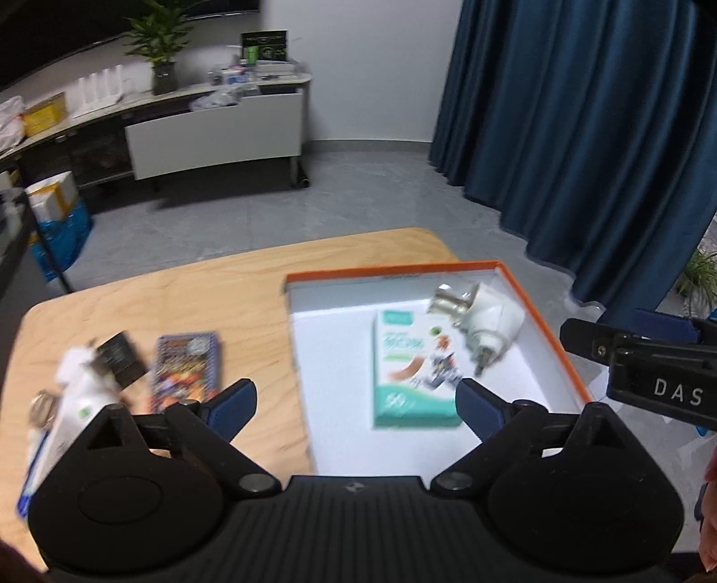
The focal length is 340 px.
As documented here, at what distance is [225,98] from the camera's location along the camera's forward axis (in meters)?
0.883

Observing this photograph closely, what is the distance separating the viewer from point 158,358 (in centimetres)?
24.9

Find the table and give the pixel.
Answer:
(188, 296)

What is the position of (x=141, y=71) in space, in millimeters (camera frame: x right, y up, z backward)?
(-920, 998, -927)

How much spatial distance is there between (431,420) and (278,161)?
1.502 metres

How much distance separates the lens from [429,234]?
0.452 m

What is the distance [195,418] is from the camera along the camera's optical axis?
85 mm

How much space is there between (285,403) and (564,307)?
1.038m

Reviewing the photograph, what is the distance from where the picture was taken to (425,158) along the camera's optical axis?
168.9cm

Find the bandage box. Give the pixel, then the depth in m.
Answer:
(415, 366), 0.255 m

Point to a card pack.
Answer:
[188, 366]

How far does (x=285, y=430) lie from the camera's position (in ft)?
0.799

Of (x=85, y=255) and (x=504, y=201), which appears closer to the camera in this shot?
(x=85, y=255)

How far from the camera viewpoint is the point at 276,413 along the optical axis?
0.252m

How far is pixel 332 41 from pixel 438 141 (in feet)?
2.372

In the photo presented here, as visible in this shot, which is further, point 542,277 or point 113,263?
point 542,277

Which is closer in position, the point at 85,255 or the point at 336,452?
the point at 336,452

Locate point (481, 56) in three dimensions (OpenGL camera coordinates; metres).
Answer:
(0.517, 1.047, -1.039)

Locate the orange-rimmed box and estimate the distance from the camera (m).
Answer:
[542,332], 0.284 m

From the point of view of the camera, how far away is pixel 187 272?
35.1 centimetres

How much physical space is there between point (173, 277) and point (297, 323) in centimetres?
16.6
